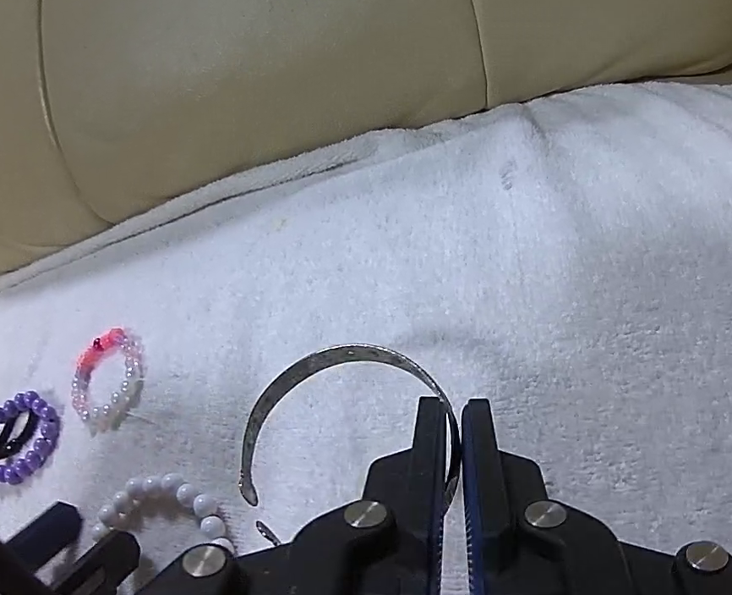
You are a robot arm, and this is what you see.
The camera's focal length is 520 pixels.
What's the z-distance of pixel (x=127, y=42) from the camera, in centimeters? 26.8 cm
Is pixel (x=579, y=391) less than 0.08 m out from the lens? no
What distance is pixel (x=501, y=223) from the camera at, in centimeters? 21.3 cm
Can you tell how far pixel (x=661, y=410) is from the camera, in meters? 0.142 m
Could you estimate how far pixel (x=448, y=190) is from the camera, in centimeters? 23.8 cm
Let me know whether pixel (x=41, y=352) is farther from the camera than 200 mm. yes
